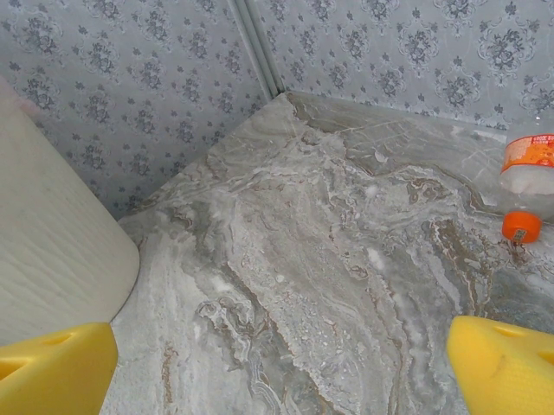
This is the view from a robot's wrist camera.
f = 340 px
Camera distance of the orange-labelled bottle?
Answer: Around 0.337 m.
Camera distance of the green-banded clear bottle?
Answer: The camera can't see the green-banded clear bottle from here.
